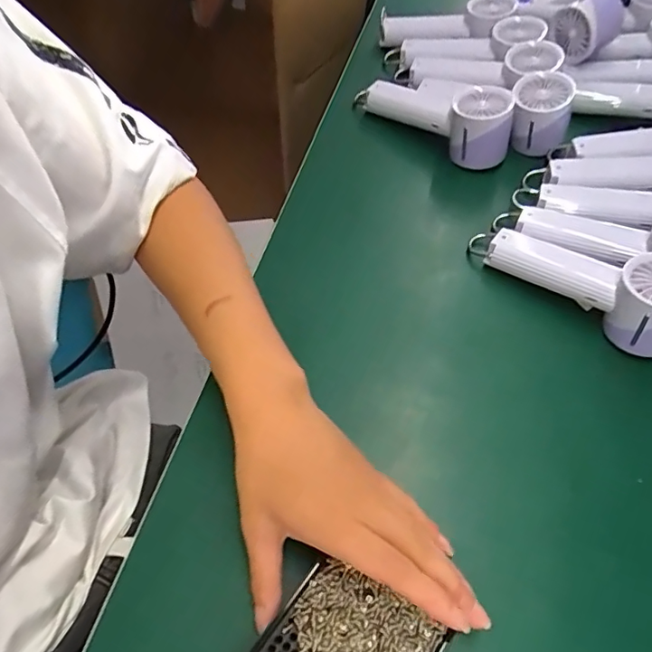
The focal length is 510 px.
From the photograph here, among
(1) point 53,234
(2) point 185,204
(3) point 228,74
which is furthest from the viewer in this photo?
(3) point 228,74

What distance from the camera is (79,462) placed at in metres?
0.426

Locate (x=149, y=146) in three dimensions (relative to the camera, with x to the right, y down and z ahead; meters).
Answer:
(-0.128, -0.132, 0.388)

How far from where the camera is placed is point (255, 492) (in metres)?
0.312

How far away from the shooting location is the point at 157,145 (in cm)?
39.2

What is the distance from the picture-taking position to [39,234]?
0.299 m

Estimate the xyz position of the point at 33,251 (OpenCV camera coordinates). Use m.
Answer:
(-0.167, -0.042, 0.305)

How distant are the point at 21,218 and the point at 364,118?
446 mm

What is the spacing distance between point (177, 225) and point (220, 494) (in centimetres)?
19.3

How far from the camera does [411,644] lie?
0.284m

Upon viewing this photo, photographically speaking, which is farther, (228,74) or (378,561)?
(228,74)

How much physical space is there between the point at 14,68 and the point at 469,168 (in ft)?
1.362

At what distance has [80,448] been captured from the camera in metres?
0.437

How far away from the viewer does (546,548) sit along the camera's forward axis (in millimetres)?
421

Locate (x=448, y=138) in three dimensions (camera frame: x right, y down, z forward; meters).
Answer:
(0.133, -0.201, 0.546)

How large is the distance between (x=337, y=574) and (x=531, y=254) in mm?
309

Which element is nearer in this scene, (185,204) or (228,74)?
(185,204)

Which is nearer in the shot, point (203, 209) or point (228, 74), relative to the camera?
point (203, 209)

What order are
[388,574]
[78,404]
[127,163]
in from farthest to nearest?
1. [78,404]
2. [127,163]
3. [388,574]

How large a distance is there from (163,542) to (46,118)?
263 millimetres

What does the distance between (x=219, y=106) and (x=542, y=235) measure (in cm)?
110.1

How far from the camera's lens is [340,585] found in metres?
0.304

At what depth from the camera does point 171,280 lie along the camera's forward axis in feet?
1.281
